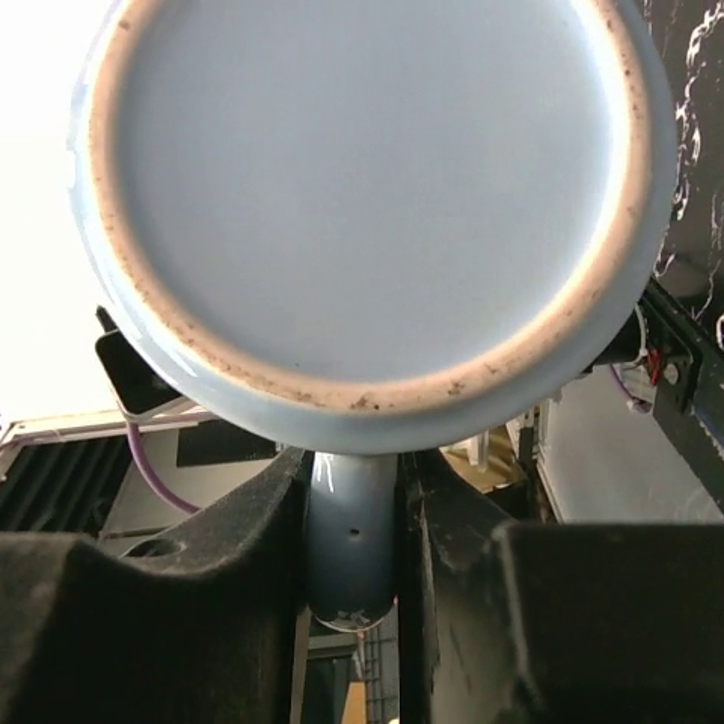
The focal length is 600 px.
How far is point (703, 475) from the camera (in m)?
0.526
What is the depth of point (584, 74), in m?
0.098
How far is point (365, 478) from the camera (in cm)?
10.4
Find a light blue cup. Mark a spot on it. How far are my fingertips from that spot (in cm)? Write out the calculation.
Where the fingertips would meet: pixel (362, 434), depth ≈ 14.9 cm
Light blue cup: pixel (371, 219), depth ≈ 9.9 cm
Forward = object depth - fingertip depth = 9.9 - 14.9 = -5.0 cm
Right of the fingertips ≈ 0.4 cm
Down from the fingertips ≈ -4.1 cm
Straight-line distance = sqrt(forward^2 + right^2 + down^2) = sqrt((-5.0)^2 + 0.4^2 + (-4.1)^2) = 6.5 cm
